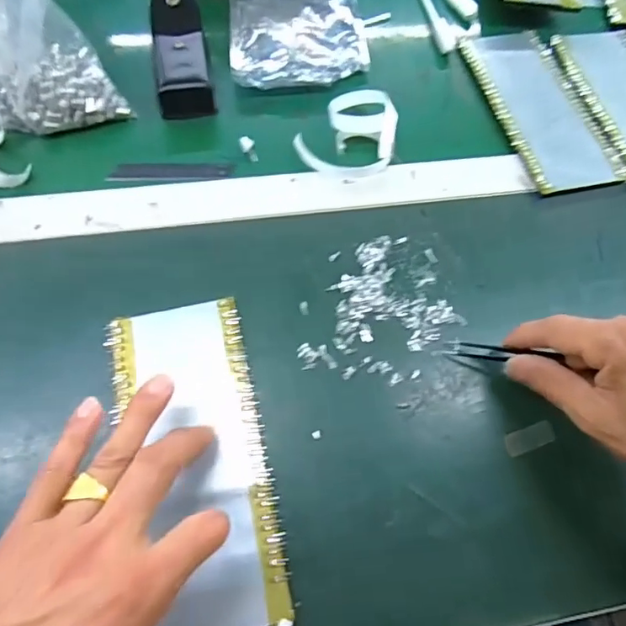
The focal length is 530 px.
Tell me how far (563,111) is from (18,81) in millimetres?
469

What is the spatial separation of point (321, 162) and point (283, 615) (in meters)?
0.323

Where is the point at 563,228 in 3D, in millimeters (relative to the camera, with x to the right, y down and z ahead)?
(204, -69, 417)

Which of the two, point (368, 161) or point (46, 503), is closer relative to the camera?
point (46, 503)

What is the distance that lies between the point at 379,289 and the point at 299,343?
0.072 m

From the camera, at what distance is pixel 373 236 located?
0.407 m

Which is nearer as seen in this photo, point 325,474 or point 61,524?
point 61,524

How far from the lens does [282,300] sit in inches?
15.08

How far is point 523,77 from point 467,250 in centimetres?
20.4

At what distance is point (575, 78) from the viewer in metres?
0.487

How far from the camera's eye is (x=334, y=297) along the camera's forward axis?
0.384 metres

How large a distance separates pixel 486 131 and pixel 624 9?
239mm

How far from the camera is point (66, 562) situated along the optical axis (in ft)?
0.766

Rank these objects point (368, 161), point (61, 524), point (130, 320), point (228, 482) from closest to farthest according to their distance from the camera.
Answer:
point (61, 524)
point (228, 482)
point (130, 320)
point (368, 161)

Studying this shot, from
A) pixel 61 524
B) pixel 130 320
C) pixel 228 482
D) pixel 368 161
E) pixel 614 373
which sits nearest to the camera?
pixel 61 524

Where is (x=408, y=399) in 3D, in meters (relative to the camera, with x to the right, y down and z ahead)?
(0.064, 0.058, 0.353)

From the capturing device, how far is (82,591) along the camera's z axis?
225 millimetres

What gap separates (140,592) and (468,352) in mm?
247

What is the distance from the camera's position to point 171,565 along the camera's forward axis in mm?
242

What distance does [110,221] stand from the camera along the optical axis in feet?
1.328

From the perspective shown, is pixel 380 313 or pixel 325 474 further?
pixel 380 313

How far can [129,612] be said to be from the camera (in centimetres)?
22.5

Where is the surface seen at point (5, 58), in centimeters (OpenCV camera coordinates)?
(-24.3, -20.1, 42.0)
